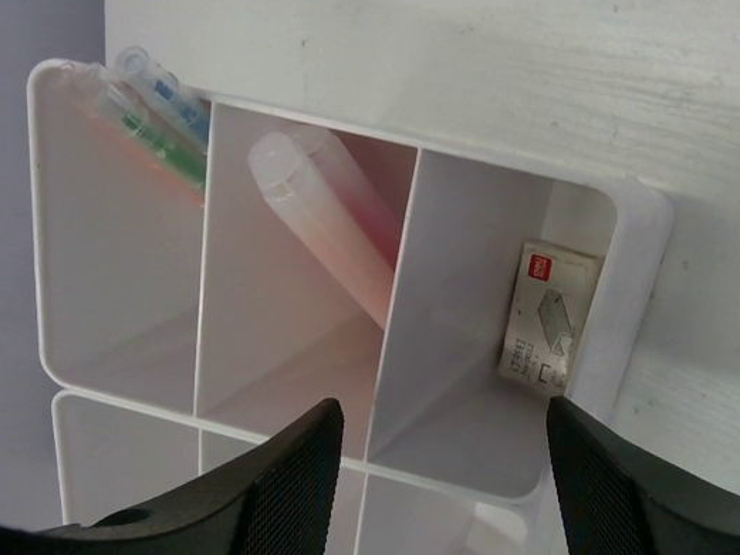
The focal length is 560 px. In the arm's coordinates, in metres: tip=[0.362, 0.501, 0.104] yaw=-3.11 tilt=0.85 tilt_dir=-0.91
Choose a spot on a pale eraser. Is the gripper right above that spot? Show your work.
Pale eraser: pixel (557, 277)
Where the gripper would land: (548, 345)
Offset right in the picture ≈ 0.002 m
Offset up in the picture ≈ 0.025 m
Picture right, in the arm's axes = (cos(yaw), sin(yaw)) = (cos(-3.11), sin(-3.11)) = (-1.000, -0.032)
Picture up, in the arm's axes = (-sin(yaw), cos(yaw)) = (0.032, -1.000)
Move = offset right · picture right + offset up · picture up = 0.002 · (-1.000, -0.032) + 0.025 · (0.032, -1.000) = (-0.001, -0.025) m
Target = tip + move = (0.362, 0.501) + (-0.001, -0.025) = (0.361, 0.476) m
Distance to move = √((-0.001)² + (-0.025)²) = 0.025 m
Lined up (within 0.02 m)? 0.025 ≥ 0.02, so no
